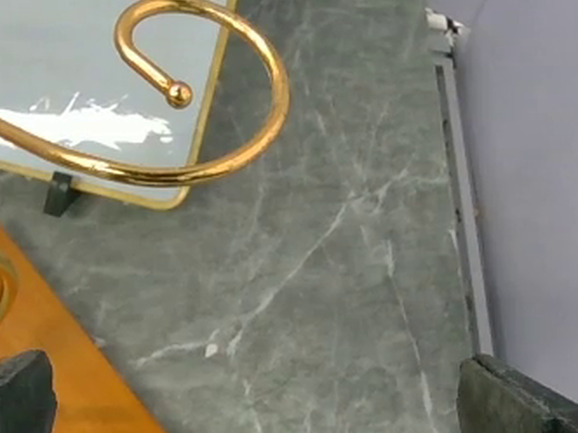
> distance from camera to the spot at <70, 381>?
16.7 inches
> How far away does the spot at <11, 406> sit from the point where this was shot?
4.7 inches
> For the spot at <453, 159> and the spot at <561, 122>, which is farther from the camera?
the spot at <453, 159>
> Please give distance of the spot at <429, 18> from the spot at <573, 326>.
14.2 inches
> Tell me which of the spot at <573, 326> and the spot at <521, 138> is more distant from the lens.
the spot at <521, 138>
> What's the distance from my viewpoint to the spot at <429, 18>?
27.5 inches
